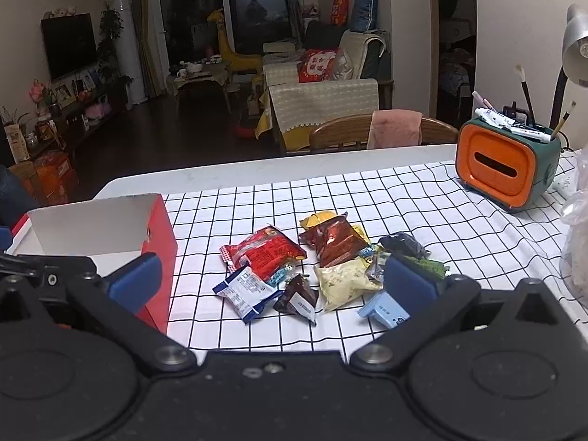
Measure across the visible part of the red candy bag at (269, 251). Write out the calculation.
Physical size ≈ 10.1 cm
Endpoints: (231, 268), (293, 242)
Apparent size = √((293 − 231)² + (268 − 242)²) = 67 px
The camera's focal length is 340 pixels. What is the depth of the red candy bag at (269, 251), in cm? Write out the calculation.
Depth = focal length × physical size / apparent size = 340 × 10.1 / 67 = 51.3 cm
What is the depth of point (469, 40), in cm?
323.9
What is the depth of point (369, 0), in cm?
217.2
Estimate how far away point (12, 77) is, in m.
2.335
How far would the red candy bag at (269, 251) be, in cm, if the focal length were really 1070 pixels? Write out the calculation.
Depth = focal length × physical size / apparent size = 1070 × 10.1 / 67 = 161.3 cm
